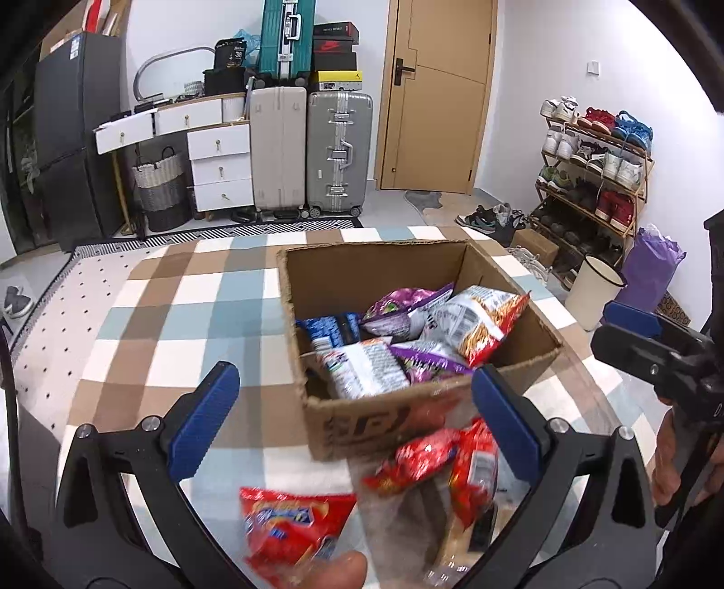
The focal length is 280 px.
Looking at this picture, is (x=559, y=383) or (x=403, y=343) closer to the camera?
(x=403, y=343)

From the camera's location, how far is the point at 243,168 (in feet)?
4.415

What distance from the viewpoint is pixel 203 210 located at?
142.5cm

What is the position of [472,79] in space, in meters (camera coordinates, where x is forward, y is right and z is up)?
(1.650, 0.951, 1.653)

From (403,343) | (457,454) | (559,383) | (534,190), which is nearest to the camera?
(457,454)

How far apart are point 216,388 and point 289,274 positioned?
17.1cm

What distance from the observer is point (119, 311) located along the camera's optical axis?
0.290m

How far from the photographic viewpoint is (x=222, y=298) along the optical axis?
1.104 ft

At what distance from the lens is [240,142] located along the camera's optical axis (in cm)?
124.1

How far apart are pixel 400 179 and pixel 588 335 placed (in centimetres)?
200.9

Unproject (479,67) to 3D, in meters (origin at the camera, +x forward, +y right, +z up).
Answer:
(1.587, 1.020, 1.761)

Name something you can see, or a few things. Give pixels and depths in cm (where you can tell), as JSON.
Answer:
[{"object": "cream bin", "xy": [588, 290], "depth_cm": 87.8}, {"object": "fridge", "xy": [68, 150]}, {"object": "open cardboard box", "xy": [362, 422], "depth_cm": 14.5}, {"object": "clear bag", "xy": [452, 557]}, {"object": "door", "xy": [435, 100], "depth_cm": 174.1}, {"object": "shoe rack", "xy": [593, 168]}]

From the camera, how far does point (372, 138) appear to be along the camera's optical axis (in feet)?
6.101

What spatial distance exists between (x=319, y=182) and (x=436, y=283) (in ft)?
4.390

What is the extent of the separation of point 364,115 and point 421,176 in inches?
38.71

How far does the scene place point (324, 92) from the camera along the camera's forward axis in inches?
47.26

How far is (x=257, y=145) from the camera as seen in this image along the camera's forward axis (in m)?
1.279

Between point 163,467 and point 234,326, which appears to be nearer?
point 163,467
